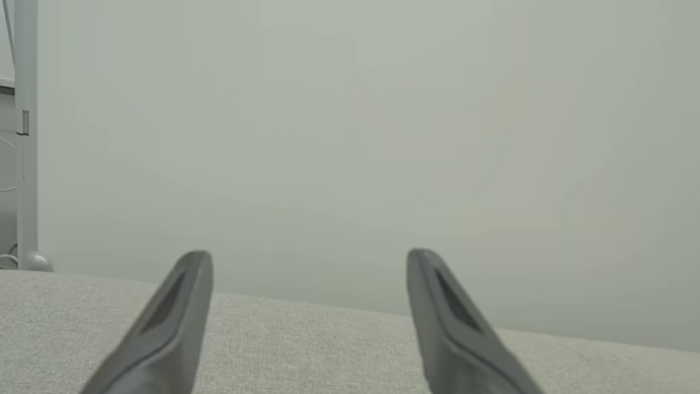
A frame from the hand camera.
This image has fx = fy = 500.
So how far away from us is point (694,85) in this picture (millimetres)?
about 716 mm
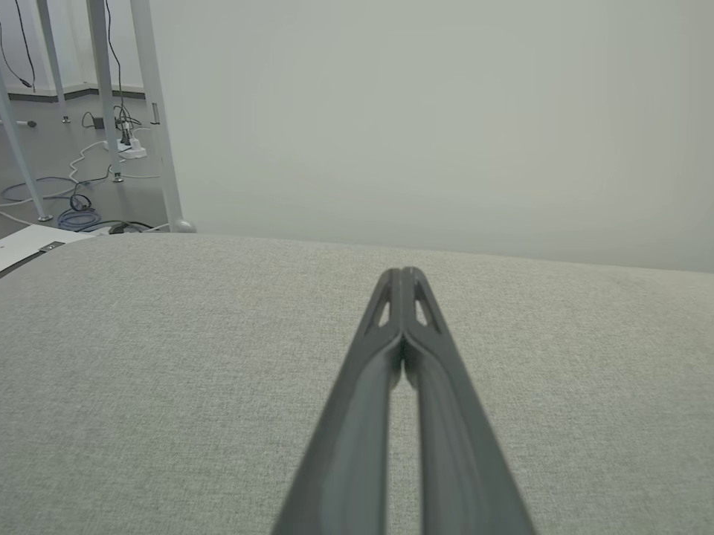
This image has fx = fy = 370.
So how far away from us is point (114,243) in this picture (millimetres)?
about 444 mm
